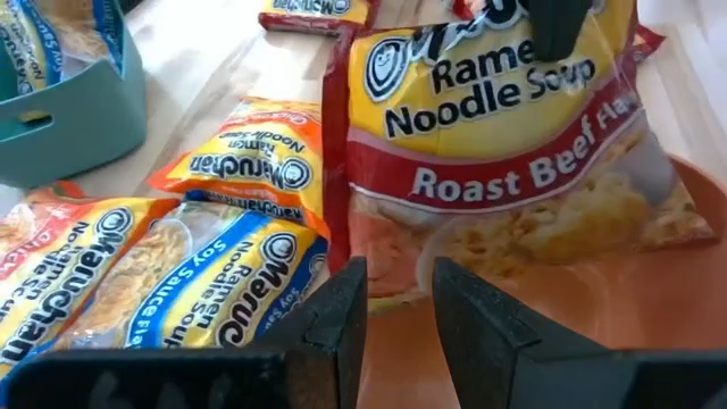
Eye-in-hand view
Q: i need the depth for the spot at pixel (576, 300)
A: around 7.1 inches
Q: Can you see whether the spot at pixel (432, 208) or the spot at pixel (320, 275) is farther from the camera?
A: the spot at pixel (320, 275)
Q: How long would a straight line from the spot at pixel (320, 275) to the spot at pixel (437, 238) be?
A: around 4.6 inches
